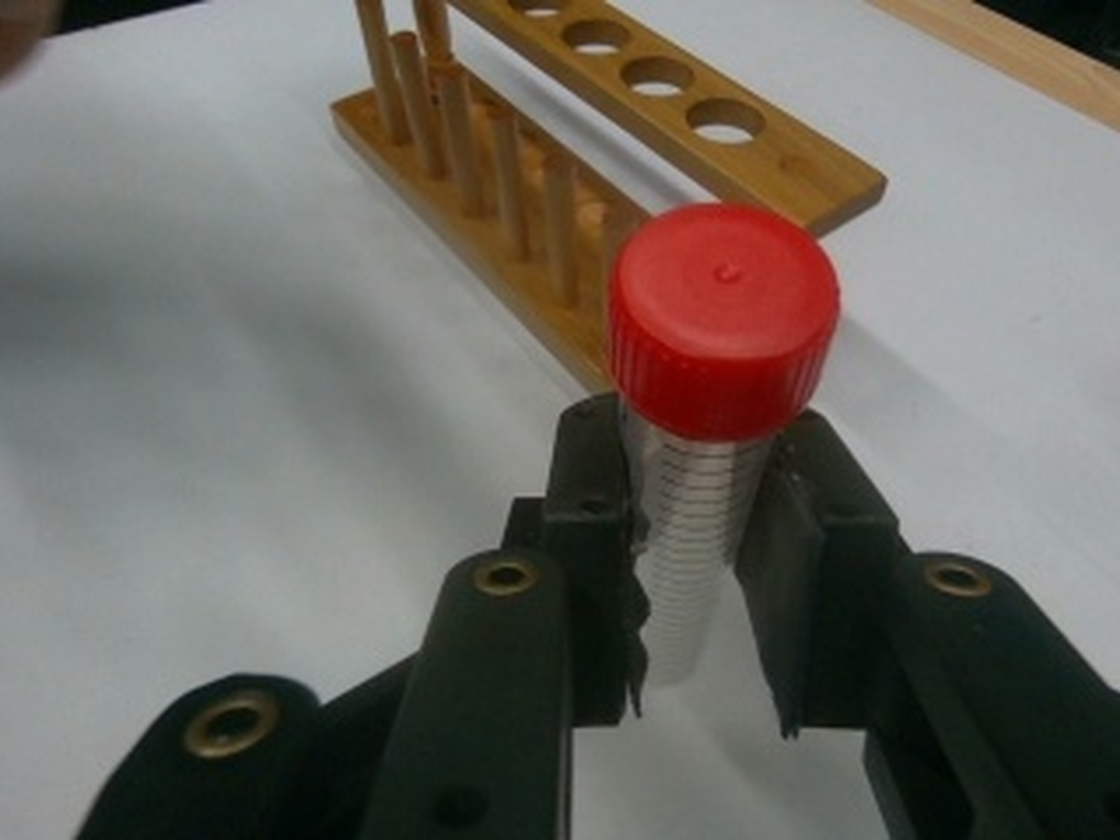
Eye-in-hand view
**What's the z-distance of the red cap from the camera?**
I'd estimate 0.064 m.

**Any idea how wide the red cap is?**
The red cap: about 0.019 m.

